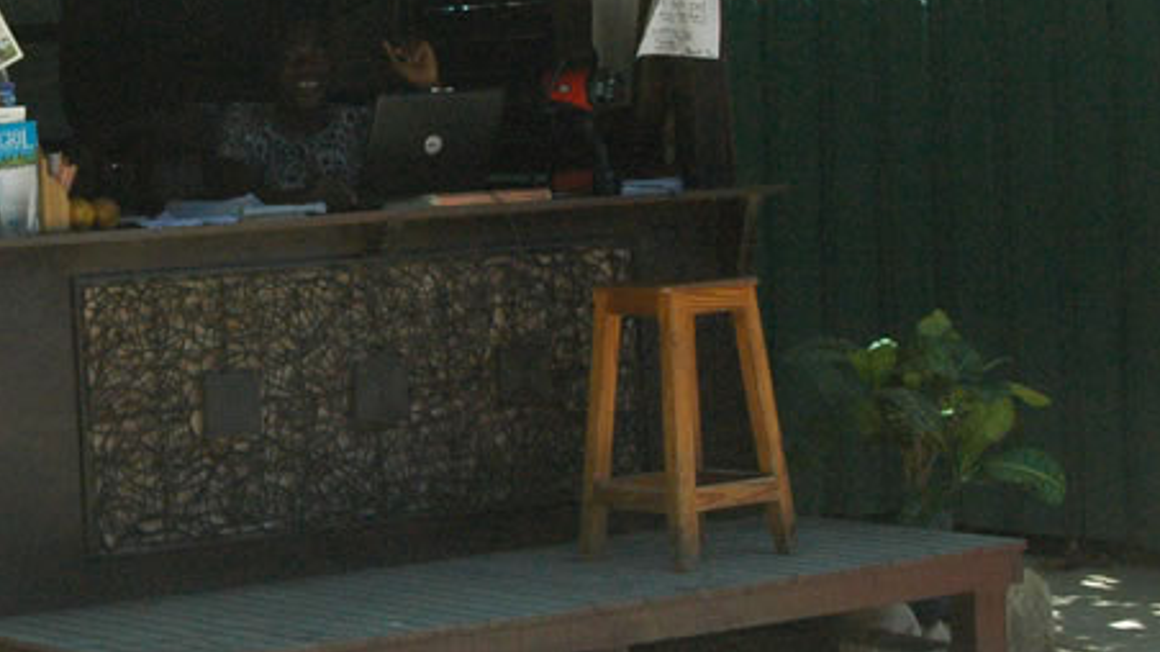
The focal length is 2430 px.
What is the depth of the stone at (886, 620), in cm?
650.0
